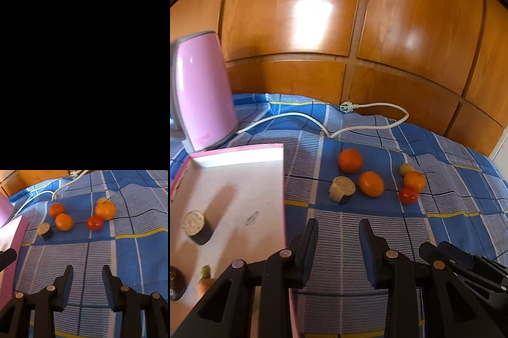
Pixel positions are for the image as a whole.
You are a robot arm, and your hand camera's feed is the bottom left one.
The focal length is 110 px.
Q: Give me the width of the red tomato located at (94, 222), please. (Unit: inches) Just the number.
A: 1.2
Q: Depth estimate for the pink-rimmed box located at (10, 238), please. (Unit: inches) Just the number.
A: 10.4
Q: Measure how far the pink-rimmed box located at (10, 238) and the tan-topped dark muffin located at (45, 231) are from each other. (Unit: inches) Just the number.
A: 6.5
